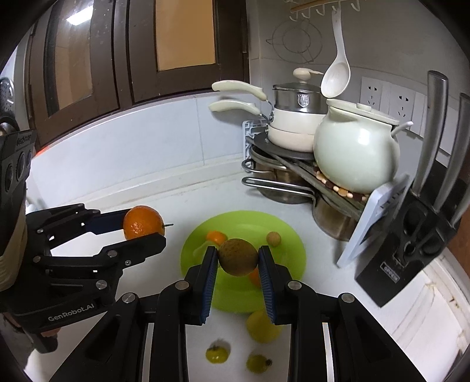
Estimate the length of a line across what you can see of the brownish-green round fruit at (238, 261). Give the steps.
Physical size: about 2.6 cm
Opposite edges: (238, 238), (238, 276)
Size in pixels = 276 - 238 = 38 px
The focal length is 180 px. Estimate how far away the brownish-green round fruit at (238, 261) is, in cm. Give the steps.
Depth = focal length * physical size / size in pixels = 180 * 2.6 / 38 = 12.3 cm
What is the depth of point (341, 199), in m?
0.247
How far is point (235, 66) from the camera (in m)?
0.444
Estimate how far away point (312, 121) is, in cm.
32.3
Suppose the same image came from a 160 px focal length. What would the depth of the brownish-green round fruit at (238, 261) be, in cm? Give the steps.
Depth = focal length * physical size / size in pixels = 160 * 2.6 / 38 = 10.9 cm
